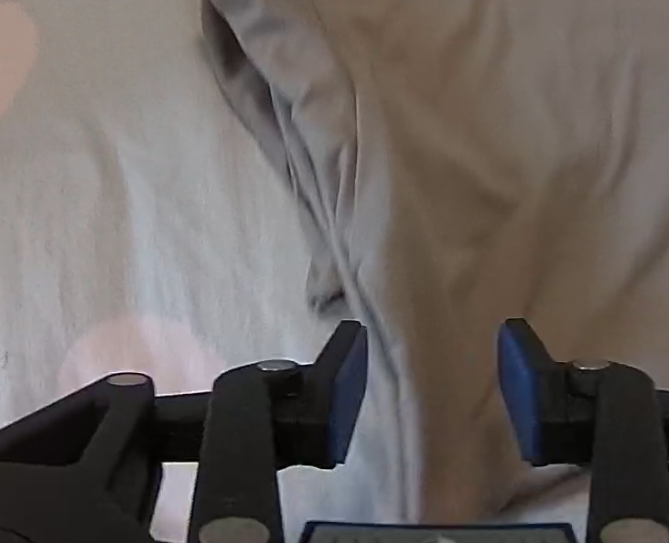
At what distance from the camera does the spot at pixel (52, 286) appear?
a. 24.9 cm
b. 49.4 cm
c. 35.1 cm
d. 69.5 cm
a

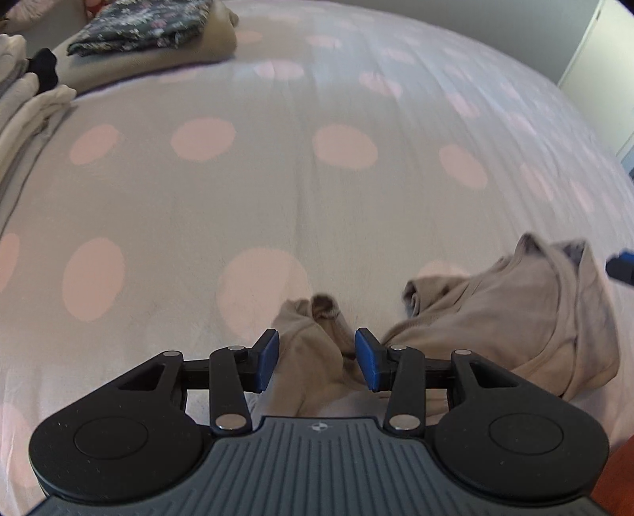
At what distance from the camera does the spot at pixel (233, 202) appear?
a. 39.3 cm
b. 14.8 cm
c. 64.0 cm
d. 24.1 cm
d

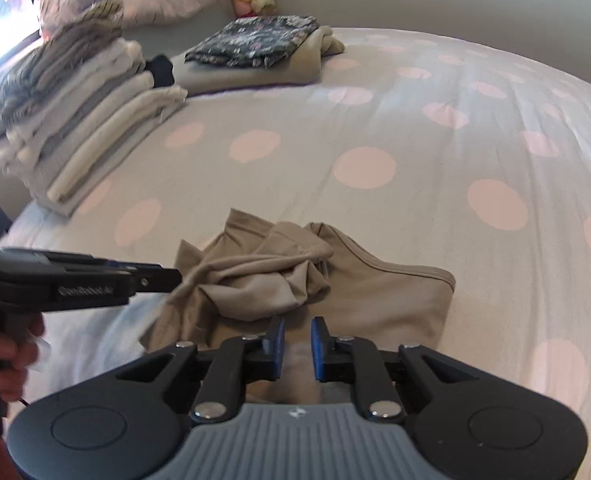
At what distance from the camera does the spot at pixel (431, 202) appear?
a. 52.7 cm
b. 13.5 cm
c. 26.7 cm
c

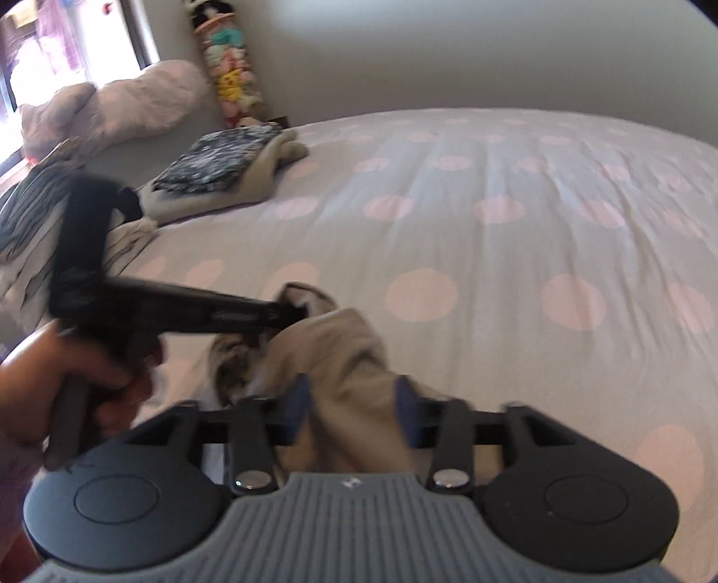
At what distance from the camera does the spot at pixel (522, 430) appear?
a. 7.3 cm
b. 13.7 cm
a

